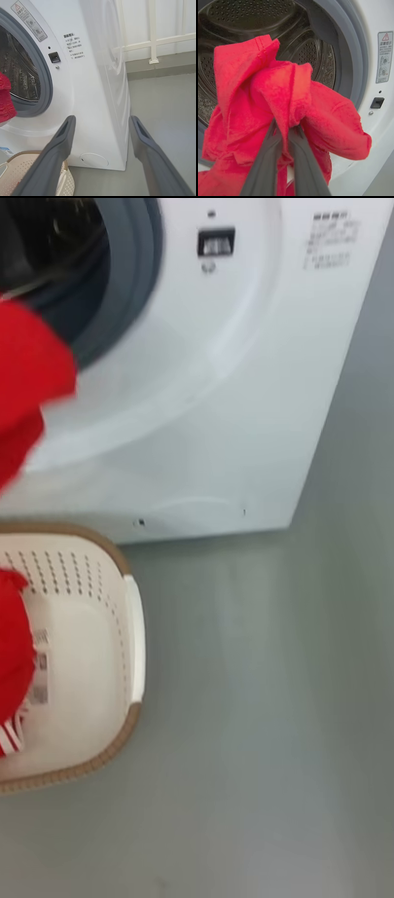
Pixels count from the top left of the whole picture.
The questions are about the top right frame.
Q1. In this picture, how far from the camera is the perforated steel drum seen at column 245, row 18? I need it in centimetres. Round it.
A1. 40 centimetres

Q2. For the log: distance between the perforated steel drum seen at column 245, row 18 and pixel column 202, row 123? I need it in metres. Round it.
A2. 0.34 metres

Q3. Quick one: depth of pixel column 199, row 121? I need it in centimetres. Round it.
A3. 26 centimetres

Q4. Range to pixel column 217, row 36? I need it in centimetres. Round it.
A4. 41 centimetres

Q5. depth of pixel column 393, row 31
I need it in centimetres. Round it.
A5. 20 centimetres

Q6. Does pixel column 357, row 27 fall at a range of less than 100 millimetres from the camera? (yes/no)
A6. no

